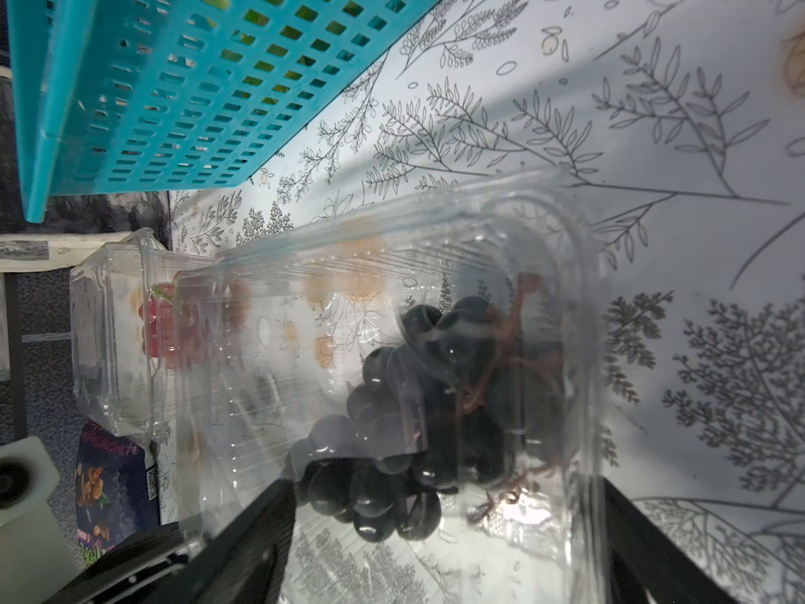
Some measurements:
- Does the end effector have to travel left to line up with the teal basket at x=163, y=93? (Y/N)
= Y
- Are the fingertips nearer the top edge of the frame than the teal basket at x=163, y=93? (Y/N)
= N
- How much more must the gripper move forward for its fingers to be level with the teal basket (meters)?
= 0.101
